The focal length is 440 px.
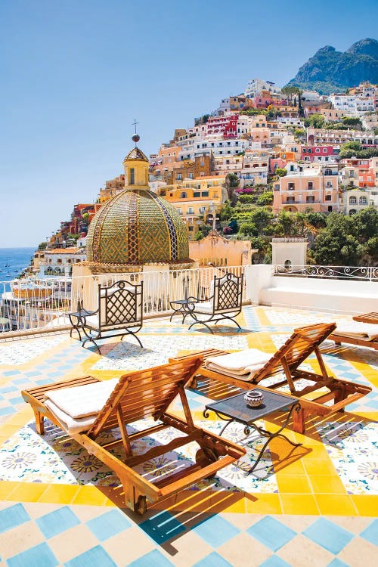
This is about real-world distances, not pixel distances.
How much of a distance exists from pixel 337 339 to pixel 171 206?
13.4 meters

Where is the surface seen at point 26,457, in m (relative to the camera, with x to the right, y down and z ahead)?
(-1.12, 1.20, 3.02)

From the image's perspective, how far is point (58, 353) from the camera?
5805 mm

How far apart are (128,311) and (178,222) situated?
11.9m

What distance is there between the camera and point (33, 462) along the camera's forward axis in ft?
9.68

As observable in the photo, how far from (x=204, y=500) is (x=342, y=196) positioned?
6905cm

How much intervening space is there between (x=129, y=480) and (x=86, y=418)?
2.21ft

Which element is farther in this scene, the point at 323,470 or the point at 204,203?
the point at 204,203

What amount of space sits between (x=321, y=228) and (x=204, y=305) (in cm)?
5541

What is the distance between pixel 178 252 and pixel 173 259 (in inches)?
14.4

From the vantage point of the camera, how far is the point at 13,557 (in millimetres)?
2070

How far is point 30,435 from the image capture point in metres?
3.37

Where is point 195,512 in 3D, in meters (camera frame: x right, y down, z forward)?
(0.03, 1.24, 2.38)

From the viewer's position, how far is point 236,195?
74188 millimetres

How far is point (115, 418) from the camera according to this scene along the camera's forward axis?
274 cm

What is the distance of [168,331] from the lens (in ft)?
23.8

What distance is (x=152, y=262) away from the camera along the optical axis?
16.7 meters

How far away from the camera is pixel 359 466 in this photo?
2854mm

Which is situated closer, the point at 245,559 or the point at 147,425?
the point at 245,559

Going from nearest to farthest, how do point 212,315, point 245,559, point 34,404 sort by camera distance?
point 245,559, point 34,404, point 212,315

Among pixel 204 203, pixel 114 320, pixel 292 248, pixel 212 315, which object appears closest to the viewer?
pixel 114 320

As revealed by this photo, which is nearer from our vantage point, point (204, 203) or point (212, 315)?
point (212, 315)

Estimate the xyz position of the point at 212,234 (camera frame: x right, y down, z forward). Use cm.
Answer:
(213, -435, 3912)
